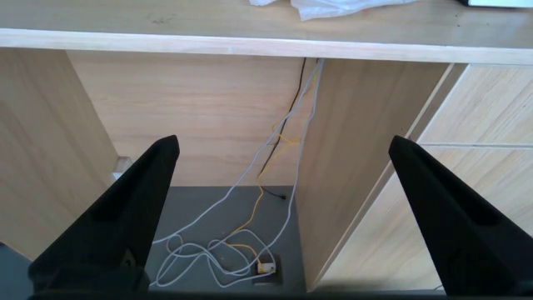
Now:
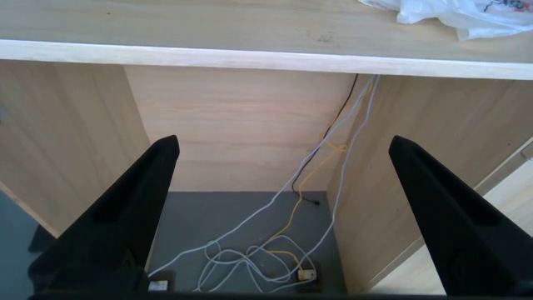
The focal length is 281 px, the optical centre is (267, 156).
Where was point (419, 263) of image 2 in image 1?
[356, 254]
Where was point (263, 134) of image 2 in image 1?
[220, 128]
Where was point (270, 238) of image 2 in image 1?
[232, 232]
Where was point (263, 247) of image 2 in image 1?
[225, 241]
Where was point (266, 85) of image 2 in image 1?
[214, 78]
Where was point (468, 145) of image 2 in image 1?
[378, 132]
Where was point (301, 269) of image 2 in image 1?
[259, 262]
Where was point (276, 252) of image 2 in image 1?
[237, 245]
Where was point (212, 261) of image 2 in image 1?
[173, 254]
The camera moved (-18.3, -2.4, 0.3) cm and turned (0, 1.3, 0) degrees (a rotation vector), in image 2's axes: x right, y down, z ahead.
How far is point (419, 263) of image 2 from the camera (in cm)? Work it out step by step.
In image 1: (356, 254)
Lens distortion: small
With the camera's turn undone = (356, 254) rotated by (0, -1.3, 0) degrees = (349, 253)
Parallax in x = 349 - 419 = -70 px
Pixels from centre = 349 - 267 = 82 px
Depth = (focal length × move right - pixels from centre × move ahead) / parallax = (281 × (-18.3) - 82 × 0.3) / (-70) = (-5142.3 - 24.6) / (-70) = -5166.9 / (-70) = 73.8 cm
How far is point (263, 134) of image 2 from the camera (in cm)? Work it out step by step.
In image 1: (220, 128)
Lens distortion: small
With the camera's turn undone = (220, 128) rotated by (0, -1.3, 0) degrees = (213, 128)
Parallax in x = 213 - 263 = -50 px
Pixels from centre = 213 - 267 = -54 px
Depth = (focal length × move right - pixels from centre × move ahead) / parallax = (281 × (-18.3) - (-54) × 0.3) / (-50) = (-5142.3 - (-16.2)) / (-50) = -5126.1 / (-50) = 102.5 cm
